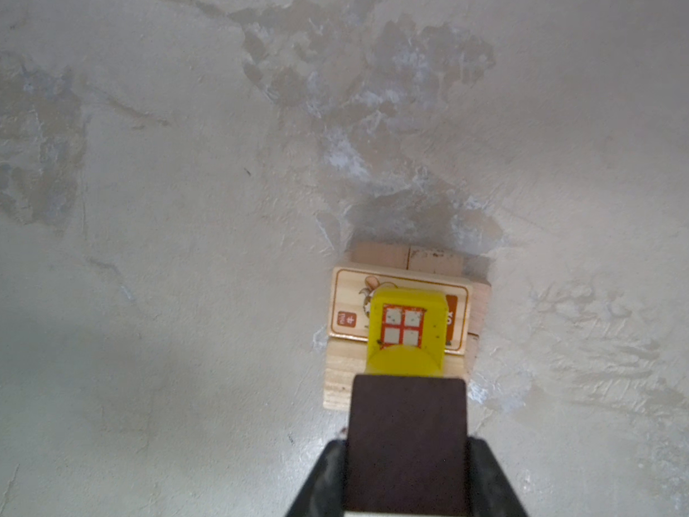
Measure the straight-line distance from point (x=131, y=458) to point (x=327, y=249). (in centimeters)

16.3

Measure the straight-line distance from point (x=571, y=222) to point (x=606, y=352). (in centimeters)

6.9

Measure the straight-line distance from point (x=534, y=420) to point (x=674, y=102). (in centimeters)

17.0

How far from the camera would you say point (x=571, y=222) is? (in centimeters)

17.9

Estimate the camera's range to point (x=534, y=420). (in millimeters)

194

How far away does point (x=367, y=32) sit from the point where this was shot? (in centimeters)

19.0

